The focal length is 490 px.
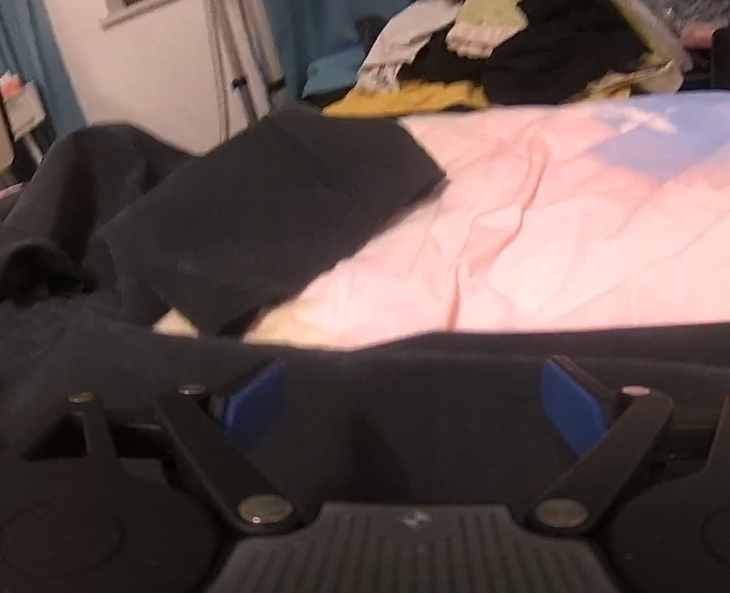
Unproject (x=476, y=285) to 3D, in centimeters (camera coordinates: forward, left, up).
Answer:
(29.4, -6.6, 0.6)

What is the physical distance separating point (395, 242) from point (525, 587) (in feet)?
1.010

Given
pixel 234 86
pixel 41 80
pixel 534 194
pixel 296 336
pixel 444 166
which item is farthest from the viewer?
pixel 41 80

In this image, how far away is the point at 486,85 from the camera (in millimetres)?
899

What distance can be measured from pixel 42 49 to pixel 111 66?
1.049 feet

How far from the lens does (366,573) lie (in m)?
0.051

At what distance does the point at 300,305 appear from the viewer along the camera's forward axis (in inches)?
12.53

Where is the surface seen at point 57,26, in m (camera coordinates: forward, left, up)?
(1.467, 1.228, 0.990)

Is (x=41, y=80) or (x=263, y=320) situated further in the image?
(x=41, y=80)

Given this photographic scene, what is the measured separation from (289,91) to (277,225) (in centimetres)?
95.7

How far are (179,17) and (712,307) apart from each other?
67.74 inches

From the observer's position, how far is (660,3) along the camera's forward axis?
97.0cm

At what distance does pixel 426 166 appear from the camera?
1.202ft

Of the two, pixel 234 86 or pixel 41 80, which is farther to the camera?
pixel 41 80

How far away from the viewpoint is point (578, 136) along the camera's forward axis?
0.383 metres

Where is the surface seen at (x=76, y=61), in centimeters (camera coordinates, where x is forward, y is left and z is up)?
(156.2, 114.8, 86.7)

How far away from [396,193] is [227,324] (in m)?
0.155

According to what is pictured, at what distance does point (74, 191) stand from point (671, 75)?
3.353 ft

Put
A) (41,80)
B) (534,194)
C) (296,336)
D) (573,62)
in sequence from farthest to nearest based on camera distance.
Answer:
1. (41,80)
2. (573,62)
3. (534,194)
4. (296,336)

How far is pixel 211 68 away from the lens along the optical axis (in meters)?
1.520

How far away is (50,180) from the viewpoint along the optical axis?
403mm

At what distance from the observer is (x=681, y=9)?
3.118ft

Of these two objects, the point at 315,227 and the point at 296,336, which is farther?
the point at 315,227
